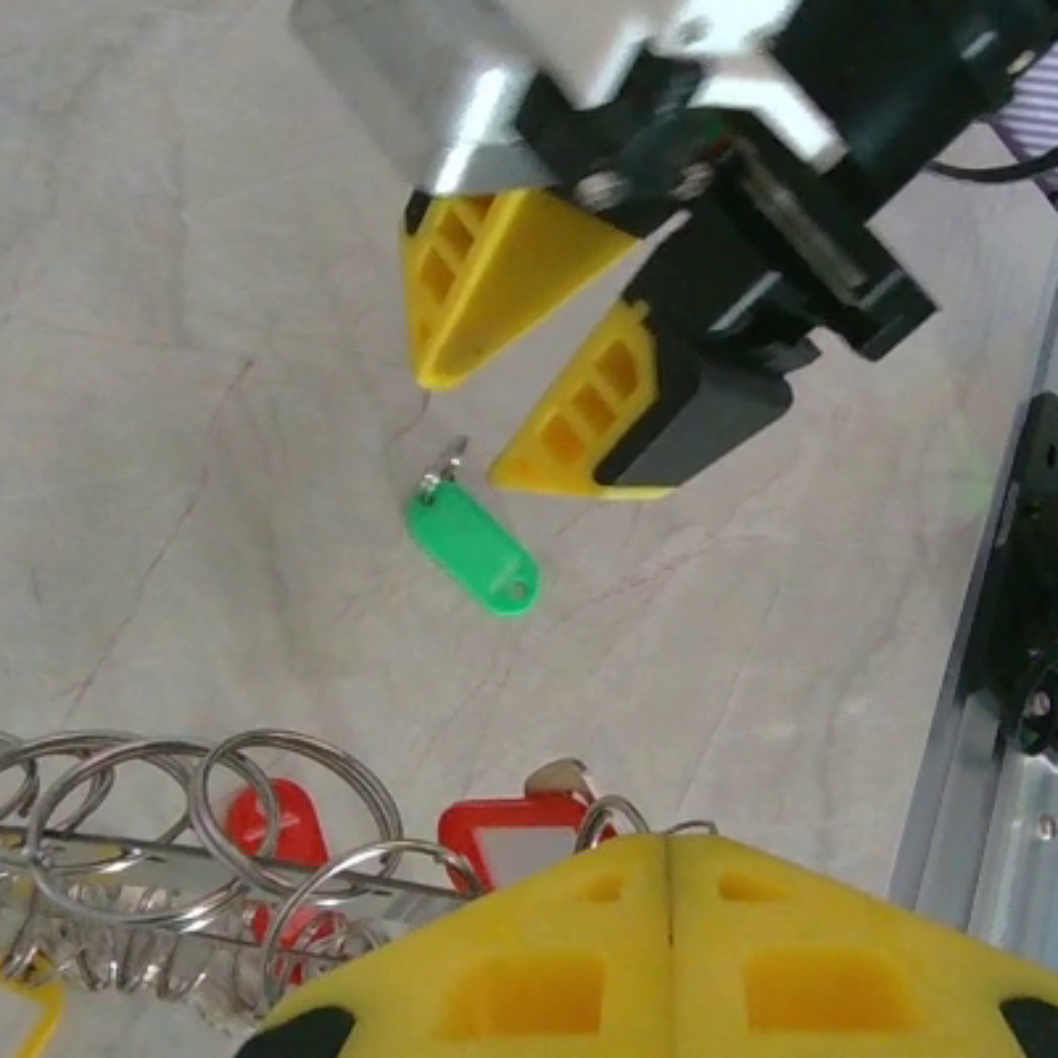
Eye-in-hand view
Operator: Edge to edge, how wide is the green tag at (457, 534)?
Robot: About 2.0 centimeters
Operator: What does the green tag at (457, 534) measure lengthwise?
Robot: About 4.8 centimeters
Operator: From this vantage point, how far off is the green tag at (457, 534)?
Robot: About 30.5 centimeters
